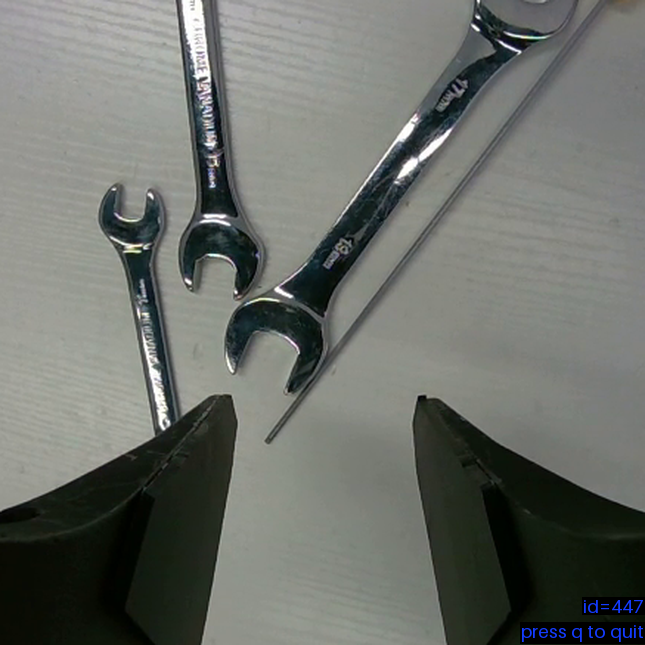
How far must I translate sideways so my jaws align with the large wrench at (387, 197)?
Right by 23 millimetres

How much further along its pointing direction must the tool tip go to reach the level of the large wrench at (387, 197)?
91 millimetres

